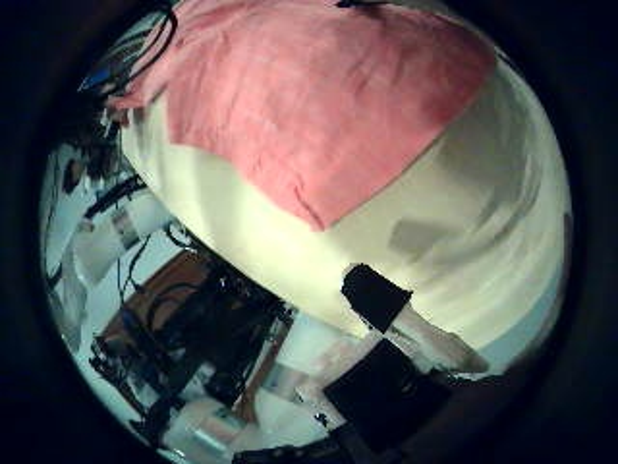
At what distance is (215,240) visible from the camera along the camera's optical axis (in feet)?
0.60

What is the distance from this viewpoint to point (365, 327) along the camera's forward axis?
0.530 ft

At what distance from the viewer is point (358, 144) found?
2.69 inches

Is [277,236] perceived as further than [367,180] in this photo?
Yes

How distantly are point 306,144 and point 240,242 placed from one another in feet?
0.42

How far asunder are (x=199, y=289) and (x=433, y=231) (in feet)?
1.23

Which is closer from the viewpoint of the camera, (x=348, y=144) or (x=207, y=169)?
(x=348, y=144)

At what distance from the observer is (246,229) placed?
141mm

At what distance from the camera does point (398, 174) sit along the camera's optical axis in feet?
0.22

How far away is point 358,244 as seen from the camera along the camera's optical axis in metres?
0.10

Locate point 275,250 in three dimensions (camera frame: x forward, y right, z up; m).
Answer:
(0.140, -0.029, -0.022)

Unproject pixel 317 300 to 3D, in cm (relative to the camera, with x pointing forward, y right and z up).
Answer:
(16.2, 1.6, -8.6)

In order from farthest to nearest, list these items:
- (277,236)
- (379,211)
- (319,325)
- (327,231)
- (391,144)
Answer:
(319,325) → (277,236) → (327,231) → (379,211) → (391,144)

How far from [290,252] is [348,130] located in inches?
4.18

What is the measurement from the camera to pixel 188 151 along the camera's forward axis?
0.12 m

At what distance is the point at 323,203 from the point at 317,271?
0.07 meters

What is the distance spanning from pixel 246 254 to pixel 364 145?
0.16 meters

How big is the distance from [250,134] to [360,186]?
0.269 ft

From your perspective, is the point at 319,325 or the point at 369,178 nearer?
the point at 369,178

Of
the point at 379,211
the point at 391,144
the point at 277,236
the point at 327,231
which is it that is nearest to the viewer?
the point at 391,144

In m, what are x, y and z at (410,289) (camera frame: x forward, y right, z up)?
(0.100, 0.090, -0.052)

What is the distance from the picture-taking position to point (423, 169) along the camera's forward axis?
6.0 centimetres

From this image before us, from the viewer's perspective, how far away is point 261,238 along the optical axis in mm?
139
